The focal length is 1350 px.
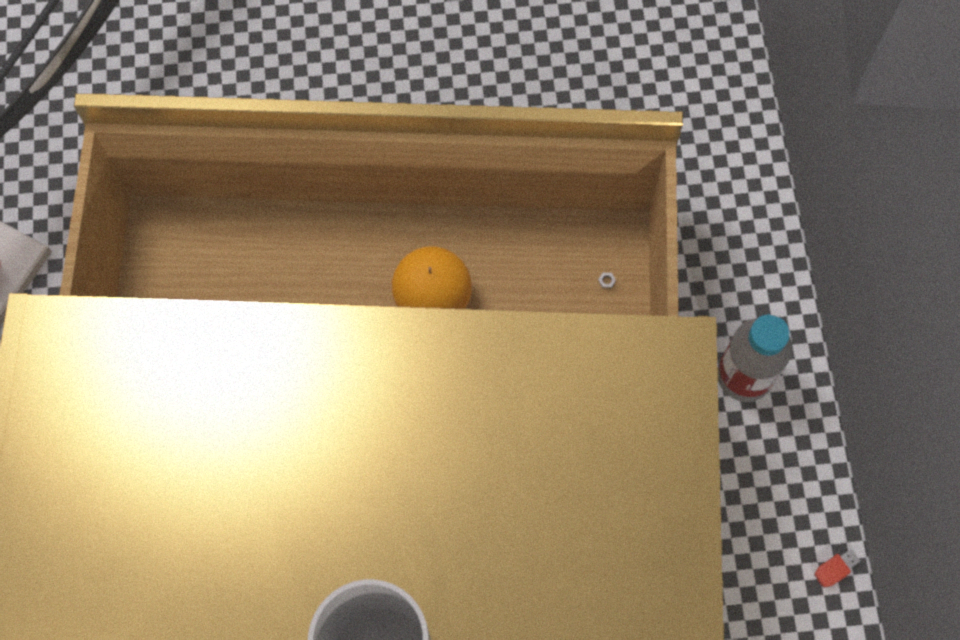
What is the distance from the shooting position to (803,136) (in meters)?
2.127

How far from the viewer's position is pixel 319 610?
0.813 metres

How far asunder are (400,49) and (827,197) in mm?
1020

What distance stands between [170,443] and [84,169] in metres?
0.261

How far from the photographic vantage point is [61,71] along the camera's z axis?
44.85 inches

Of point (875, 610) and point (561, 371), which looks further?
point (875, 610)

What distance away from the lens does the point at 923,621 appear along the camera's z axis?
1871mm

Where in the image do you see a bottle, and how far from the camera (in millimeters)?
[755, 358], 1077 millimeters

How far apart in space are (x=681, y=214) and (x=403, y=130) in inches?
11.04

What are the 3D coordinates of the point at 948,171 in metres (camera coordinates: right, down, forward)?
(0.729, -0.231, 2.105)

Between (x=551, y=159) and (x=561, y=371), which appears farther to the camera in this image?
(x=551, y=159)

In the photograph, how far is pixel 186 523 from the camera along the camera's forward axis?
94.4cm

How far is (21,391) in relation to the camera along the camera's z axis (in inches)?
38.46

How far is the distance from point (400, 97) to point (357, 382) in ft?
1.244

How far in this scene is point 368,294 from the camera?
46.31 inches

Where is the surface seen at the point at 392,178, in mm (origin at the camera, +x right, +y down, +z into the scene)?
(-75, -121, 1157)

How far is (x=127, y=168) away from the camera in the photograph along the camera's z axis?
1158mm

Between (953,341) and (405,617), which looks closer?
(405,617)
